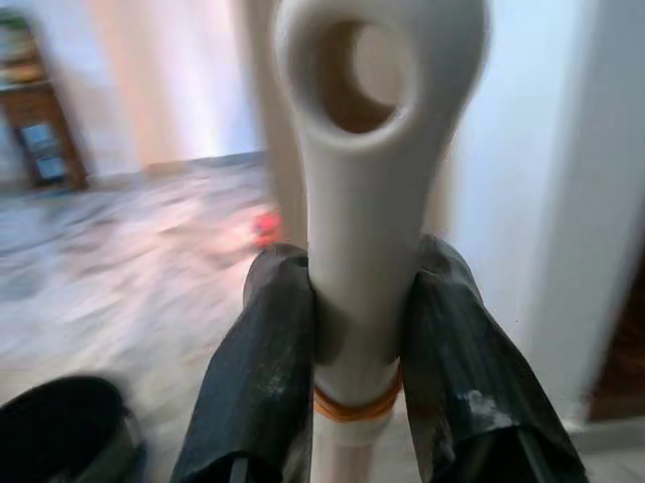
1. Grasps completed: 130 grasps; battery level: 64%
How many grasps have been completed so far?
130 grasps have been completed so far.
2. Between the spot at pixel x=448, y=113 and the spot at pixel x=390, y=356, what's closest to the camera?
spot at pixel x=448, y=113
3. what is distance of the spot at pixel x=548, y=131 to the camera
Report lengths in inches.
24.1
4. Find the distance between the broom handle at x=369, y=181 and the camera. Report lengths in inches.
2.4
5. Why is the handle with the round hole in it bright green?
It isn't green; the handle with the round hole is a pale, off-white colour.
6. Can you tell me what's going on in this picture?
Two dark gripper fingers hold a pale handle with a round hole at its top, in a blurry room with a light stone-like floor, pale walls and a small red object in the background.
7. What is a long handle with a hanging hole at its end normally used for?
It is normally used to hold and steer a cleaning tool, and the hole lets it hang on a hook.
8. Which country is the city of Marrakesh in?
Morocco
